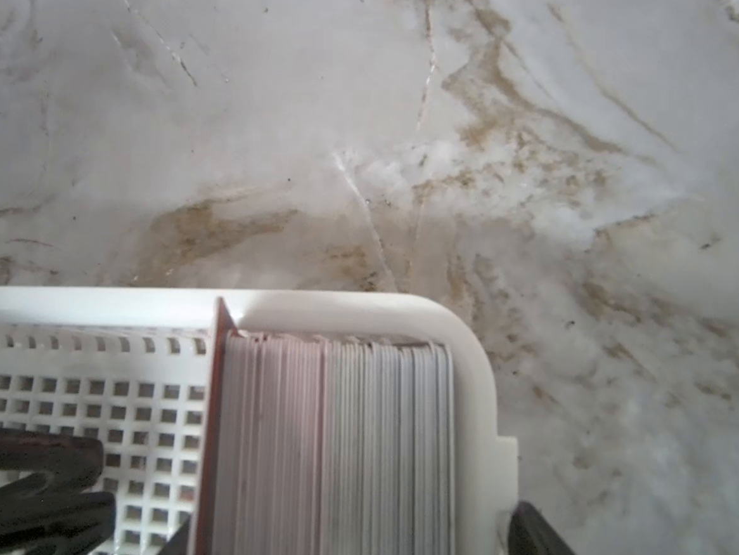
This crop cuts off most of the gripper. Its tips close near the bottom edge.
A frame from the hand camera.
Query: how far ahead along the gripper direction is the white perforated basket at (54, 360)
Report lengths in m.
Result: about 0.056 metres
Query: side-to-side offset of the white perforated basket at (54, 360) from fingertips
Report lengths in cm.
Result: 10.7 centimetres left
